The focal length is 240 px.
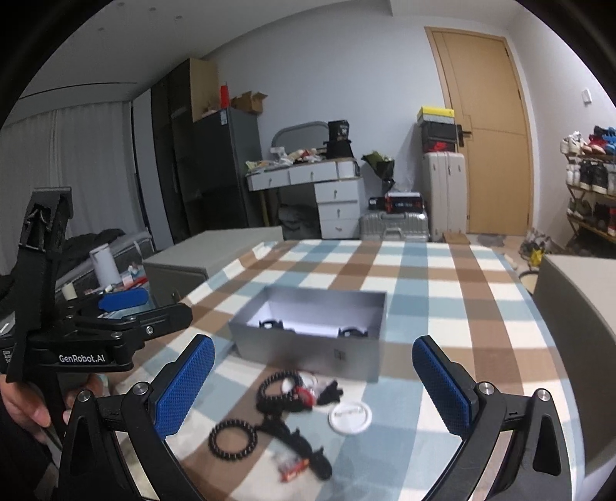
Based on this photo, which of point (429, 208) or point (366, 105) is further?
point (366, 105)

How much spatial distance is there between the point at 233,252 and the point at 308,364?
439 mm

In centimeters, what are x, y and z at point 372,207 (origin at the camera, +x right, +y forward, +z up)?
(40.6, 161.4, 42.6)

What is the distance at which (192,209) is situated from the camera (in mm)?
2336

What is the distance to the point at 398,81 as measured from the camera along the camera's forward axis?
60.98 inches

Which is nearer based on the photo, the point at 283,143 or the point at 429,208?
the point at 429,208

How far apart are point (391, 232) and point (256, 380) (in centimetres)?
140.9

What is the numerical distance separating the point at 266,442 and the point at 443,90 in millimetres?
2473

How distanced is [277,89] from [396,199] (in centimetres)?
173.0

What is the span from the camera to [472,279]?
39.5 cm

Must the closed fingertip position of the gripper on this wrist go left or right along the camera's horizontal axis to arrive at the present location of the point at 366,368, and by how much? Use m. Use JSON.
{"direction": "right", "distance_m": 0.053}

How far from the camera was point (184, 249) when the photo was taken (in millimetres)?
729

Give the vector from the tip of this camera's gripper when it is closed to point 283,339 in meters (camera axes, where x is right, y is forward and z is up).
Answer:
(-0.035, 0.122, -0.042)

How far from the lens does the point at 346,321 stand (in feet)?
1.080

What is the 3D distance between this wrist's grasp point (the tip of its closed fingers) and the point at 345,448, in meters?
0.133

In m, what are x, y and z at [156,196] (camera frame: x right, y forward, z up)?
(-2.019, 2.444, 0.911)

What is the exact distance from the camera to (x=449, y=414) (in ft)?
0.206

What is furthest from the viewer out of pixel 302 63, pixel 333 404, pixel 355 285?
pixel 302 63

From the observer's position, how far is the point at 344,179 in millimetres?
1706

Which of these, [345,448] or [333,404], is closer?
[345,448]

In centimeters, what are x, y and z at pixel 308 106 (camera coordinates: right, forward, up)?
(-6.3, 191.4, 156.0)

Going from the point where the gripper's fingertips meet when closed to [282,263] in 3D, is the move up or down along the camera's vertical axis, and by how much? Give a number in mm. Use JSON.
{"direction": "up", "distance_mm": 49}

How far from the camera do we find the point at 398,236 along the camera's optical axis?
4.860 ft

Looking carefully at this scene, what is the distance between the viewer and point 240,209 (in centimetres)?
206.1

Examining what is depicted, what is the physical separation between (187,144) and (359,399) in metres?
2.703

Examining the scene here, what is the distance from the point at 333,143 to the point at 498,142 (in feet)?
5.108

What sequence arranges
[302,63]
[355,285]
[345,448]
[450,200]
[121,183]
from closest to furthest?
[345,448] → [355,285] → [450,200] → [302,63] → [121,183]
